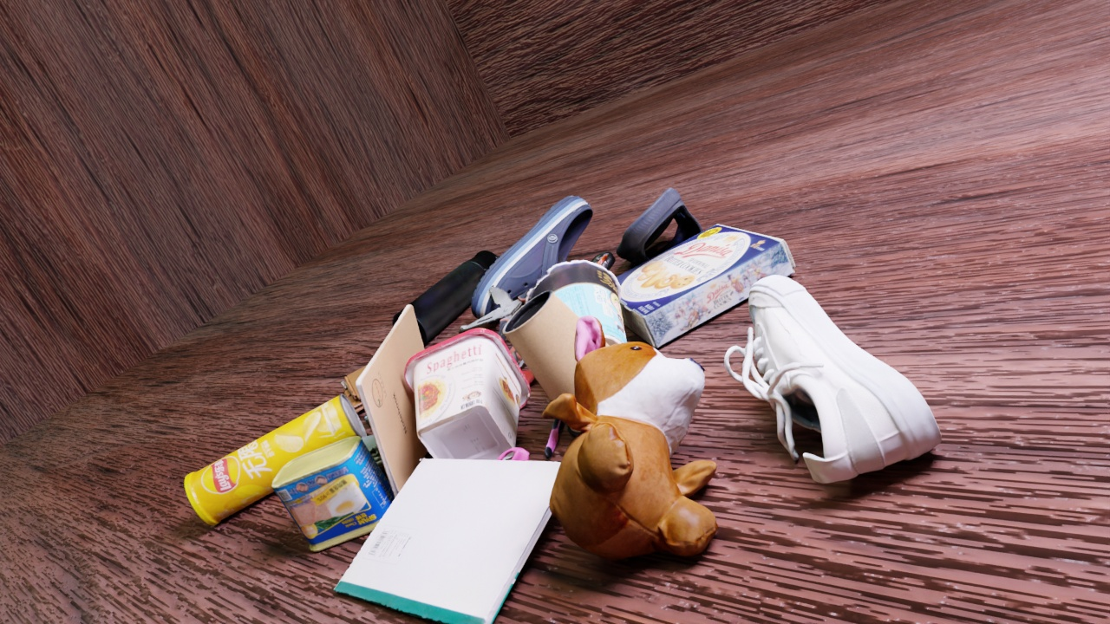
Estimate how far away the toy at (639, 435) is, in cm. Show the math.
Opposite edges: (630, 341), (630, 557)
True size across the view ≈ 16.4 cm
Size in pixels = 557 - 341 = 216 px
Focal length ≈ 800 px
Distance = focal length × true size / size in pixels = 800 × 16.4 / 216 = 60.7 cm
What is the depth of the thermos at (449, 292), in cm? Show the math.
Opposite edges: (418, 325), (496, 255)
True size across the view ≈ 17.7 cm
Size in pixels = √((496 - 418)² + (325 - 255)²) = 105 px
Distance = focal length × true size / size in pixels = 800 × 17.7 / 105 = 134.9 cm
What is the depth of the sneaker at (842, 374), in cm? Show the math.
Opposite edges: (752, 285), (922, 455)
True size across the view ≈ 18.5 cm
Size in pixels = √((922 - 752)² + (455 - 285)²) = 240 px
Distance = focal length × true size / size in pixels = 800 × 18.5 / 240 = 61.7 cm
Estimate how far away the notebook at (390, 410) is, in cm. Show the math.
Opposite edges: (393, 325), (396, 494)
True size across the view ≈ 18.4 cm
Size in pixels = √((396 - 393)² + (494 - 325)²) = 169 px
Distance = focal length × true size / size in pixels = 800 × 18.4 / 169 = 87.1 cm
